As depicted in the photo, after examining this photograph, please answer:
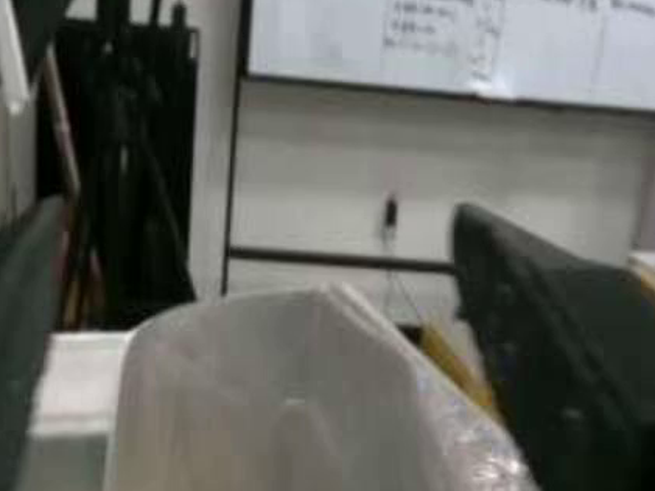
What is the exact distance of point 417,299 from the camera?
300.6 centimetres

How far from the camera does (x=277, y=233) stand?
2.861 m

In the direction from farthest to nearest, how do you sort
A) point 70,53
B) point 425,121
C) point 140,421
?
1. point 425,121
2. point 70,53
3. point 140,421

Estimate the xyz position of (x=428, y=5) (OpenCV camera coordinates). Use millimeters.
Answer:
(309, -572, 2465)

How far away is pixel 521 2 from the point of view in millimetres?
2547

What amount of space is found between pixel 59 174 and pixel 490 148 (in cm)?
159.7

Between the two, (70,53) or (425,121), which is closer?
(70,53)

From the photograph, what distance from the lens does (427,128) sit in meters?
2.892

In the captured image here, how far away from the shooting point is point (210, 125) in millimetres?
2605

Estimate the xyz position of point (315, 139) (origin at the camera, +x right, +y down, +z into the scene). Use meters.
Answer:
(-0.055, -0.292, 2.795)

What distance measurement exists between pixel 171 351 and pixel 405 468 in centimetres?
10.0

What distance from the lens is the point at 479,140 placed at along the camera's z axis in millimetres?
2961

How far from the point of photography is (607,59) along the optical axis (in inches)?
105.92

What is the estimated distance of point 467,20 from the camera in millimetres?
2513

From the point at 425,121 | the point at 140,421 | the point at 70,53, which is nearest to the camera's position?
the point at 140,421

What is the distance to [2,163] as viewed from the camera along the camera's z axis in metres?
1.992

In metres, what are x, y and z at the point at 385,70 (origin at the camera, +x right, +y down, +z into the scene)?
(0.174, -0.422, 2.484)

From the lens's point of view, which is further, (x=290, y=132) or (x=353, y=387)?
(x=290, y=132)

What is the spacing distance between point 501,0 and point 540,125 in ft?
1.918

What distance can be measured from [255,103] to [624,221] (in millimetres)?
1529

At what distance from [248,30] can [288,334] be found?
207.2cm

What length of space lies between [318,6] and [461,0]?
0.464m
